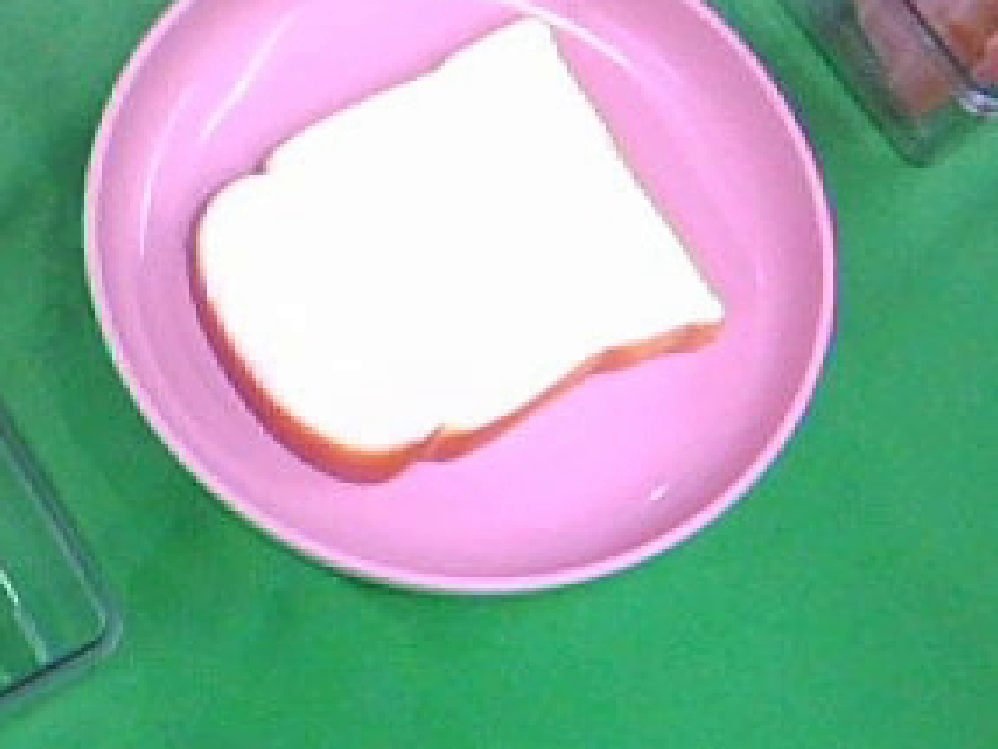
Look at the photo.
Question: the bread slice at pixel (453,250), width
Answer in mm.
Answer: 132 millimeters.

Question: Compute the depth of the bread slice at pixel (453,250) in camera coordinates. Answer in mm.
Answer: 485 millimeters.

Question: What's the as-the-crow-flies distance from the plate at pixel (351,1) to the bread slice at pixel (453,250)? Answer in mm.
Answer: 89 millimeters.

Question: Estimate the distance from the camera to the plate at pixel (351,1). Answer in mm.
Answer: 513 millimeters.

